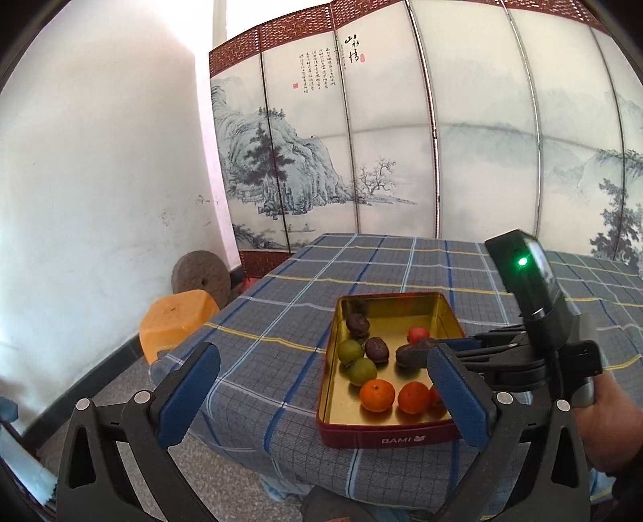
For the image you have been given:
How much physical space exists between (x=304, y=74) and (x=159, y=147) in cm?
101.1

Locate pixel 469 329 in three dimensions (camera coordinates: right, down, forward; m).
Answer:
(0.242, 0.094, 0.346)

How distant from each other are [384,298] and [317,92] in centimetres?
127.9

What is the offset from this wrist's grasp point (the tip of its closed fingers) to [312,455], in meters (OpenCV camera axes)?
(-0.010, 0.160, 0.080)

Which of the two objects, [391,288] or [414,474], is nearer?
[414,474]

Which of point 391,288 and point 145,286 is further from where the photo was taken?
point 145,286

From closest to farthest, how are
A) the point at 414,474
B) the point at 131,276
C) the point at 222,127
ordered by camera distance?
the point at 414,474, the point at 131,276, the point at 222,127

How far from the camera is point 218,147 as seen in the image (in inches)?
59.64

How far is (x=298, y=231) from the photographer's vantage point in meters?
1.579

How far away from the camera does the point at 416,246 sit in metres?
0.702

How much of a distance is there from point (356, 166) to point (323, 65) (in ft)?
2.137

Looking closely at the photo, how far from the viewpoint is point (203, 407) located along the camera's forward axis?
11.17 inches

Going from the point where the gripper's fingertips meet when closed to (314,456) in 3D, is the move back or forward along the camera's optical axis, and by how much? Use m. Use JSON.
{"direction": "forward", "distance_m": 0.078}

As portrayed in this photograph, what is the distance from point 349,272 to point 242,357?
13.02 inches

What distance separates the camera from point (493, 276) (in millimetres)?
482

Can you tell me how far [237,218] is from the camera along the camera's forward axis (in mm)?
1736

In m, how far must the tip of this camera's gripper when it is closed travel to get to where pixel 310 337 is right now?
0.273

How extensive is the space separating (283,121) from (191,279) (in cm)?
117.5

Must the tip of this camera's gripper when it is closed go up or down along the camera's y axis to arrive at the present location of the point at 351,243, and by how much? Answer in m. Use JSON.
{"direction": "up", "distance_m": 0.125}

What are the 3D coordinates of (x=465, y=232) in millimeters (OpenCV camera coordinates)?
(644, -176, 968)

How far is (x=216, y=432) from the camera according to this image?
1.094ft

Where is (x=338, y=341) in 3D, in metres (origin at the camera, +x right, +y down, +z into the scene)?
(0.024, 0.104, 0.363)

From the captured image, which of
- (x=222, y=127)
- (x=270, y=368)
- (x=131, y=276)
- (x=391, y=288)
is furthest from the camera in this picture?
(x=222, y=127)

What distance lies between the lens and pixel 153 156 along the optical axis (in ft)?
3.872

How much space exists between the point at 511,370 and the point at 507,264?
2.61 inches

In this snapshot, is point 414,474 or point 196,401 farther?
point 414,474

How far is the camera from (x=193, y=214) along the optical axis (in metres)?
1.570
